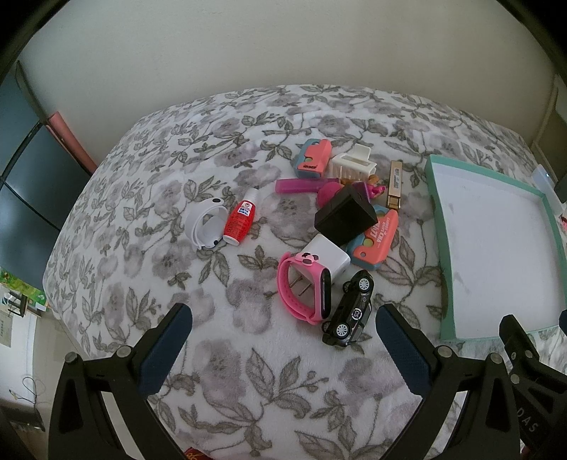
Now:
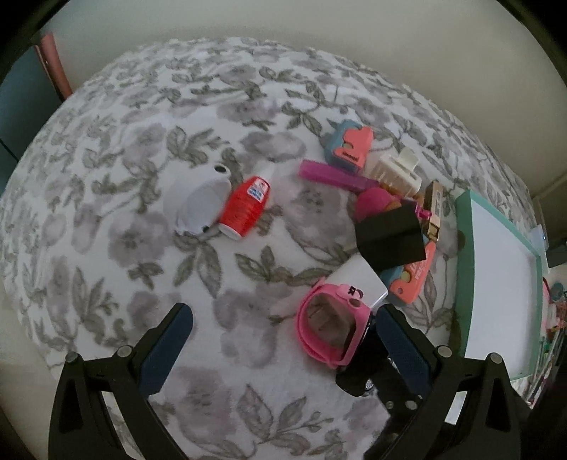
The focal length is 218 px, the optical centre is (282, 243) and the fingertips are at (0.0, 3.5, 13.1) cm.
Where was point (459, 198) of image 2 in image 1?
[425, 168]
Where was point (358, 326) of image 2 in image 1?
[315, 279]
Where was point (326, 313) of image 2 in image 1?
[305, 283]
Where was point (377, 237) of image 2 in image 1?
[325, 217]
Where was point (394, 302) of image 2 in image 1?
[364, 266]
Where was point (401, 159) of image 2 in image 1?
[354, 154]
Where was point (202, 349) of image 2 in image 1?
[219, 324]
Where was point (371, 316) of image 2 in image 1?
[325, 271]
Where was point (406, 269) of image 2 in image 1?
[367, 236]
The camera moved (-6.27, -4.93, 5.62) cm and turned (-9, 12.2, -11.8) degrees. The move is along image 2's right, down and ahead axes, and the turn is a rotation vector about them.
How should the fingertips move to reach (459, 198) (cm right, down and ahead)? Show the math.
In image 1: (425, 168)
Lens distortion: too large to triangulate
Depth by eye ≈ 21.2 cm
Right of the camera ≈ 23.1 cm
Down from the camera ≈ -5.9 cm
From the fingertips = (right, down, depth) − fingertips = (23.1, -5.9, 21.2) − (0.0, 3.5, 13.1) = (23.1, -9.4, 8.1) cm
If I closed now, would that point be between the fingertips? no
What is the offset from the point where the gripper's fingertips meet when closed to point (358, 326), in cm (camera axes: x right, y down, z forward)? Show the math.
In image 1: (315, 279)
Lens distortion: too large to triangulate
Depth by eye ≈ 12.5 cm
Right of the camera ≈ 4.8 cm
Down from the camera ≈ 5.3 cm
From the fingertips = (right, down, depth) − fingertips = (4.8, 5.3, 12.5) − (0.0, 3.5, 13.1) = (4.8, 1.8, -0.6) cm
If I closed now, would that point be between the fingertips? maybe
